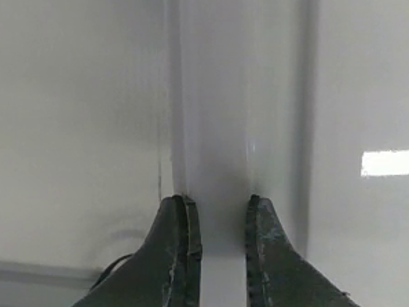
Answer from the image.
Q1. Let me know whether the surface at (x=7, y=167) is farther from the camera than 60 cm.
A1. No

Q2. Let me know whether the surface at (x=0, y=131) is farther from the camera than 16 cm.
A2. Yes

Q3. Let me know whether the surface at (x=77, y=133) is farther from the camera than 20 cm.
A3. Yes

